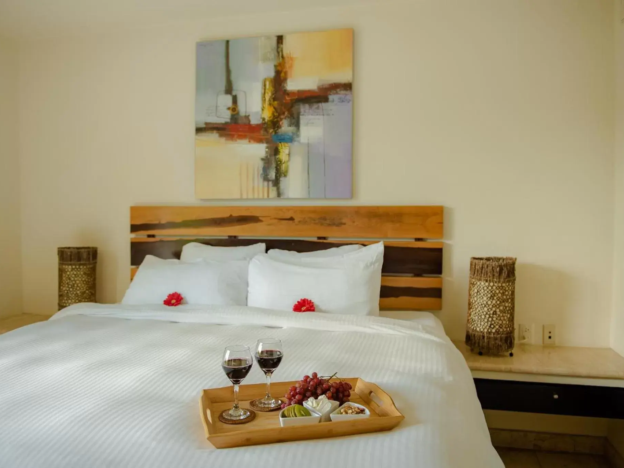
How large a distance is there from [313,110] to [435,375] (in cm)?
181

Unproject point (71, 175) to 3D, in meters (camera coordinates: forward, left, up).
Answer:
(3.40, 1.67, 0.41)

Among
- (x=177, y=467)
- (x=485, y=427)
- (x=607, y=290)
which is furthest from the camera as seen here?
(x=607, y=290)

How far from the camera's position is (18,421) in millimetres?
1275

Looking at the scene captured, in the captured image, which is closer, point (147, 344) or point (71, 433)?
point (71, 433)

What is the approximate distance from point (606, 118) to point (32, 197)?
366cm

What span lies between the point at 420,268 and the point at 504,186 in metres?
0.65

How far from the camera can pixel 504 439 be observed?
2766mm

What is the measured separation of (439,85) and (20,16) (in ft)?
8.54

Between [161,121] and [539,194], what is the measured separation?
2.35 m

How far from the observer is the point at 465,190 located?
2831mm

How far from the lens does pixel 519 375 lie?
94.1 inches

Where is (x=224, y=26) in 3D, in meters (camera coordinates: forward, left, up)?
(3.13, 0.56, 1.32)

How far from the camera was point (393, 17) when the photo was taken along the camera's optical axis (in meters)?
2.90

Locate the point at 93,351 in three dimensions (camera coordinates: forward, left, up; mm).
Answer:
(1885, 840, -449)

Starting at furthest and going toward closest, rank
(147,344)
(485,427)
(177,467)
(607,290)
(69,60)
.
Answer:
1. (69,60)
2. (607,290)
3. (147,344)
4. (485,427)
5. (177,467)

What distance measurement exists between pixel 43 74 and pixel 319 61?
1987 millimetres

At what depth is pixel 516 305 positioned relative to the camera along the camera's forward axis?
9.09ft

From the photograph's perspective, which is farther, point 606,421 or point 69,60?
point 69,60

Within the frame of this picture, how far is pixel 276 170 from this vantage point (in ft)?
9.96

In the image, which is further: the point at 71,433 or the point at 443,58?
the point at 443,58

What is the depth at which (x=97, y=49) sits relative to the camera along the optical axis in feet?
10.9

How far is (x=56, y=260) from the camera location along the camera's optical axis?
3465 millimetres
